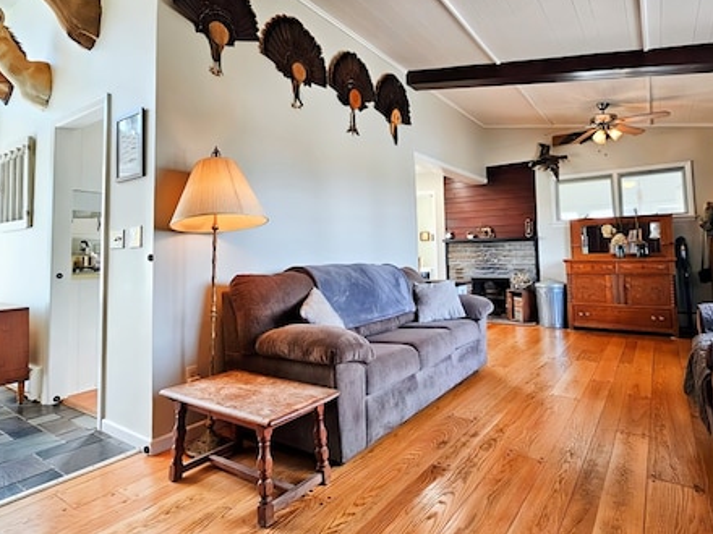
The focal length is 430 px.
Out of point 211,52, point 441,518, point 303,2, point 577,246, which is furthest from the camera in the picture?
point 577,246

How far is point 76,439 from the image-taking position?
2782 mm

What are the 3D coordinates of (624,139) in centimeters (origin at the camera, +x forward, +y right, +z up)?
(599, 385, 185)

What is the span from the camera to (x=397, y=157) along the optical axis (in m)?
4.72

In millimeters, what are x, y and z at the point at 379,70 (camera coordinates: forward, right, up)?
(4394, 252, 2095)

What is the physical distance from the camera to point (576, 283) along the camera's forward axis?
5.95 metres

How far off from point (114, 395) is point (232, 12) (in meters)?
2.56

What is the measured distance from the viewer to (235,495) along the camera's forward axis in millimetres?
2125

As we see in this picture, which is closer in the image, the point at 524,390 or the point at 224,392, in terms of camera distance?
the point at 224,392

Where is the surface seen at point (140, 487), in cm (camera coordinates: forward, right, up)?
(221, -102, -103)

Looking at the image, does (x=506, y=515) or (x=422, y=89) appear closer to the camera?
(x=506, y=515)

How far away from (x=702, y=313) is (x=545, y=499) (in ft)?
6.17

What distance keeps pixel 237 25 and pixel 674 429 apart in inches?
149

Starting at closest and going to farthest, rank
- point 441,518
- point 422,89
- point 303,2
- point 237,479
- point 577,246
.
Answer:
1. point 441,518
2. point 237,479
3. point 303,2
4. point 422,89
5. point 577,246

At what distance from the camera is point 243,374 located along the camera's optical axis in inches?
100

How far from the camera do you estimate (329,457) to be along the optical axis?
7.89 ft

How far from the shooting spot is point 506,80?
4.22 meters

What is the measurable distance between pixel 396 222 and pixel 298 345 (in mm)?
2565

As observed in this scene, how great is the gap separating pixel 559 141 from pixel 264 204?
503 cm

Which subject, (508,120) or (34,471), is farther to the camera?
(508,120)

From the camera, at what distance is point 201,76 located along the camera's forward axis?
2.66 meters

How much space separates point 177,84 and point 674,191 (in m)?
6.30

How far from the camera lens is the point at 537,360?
441 centimetres
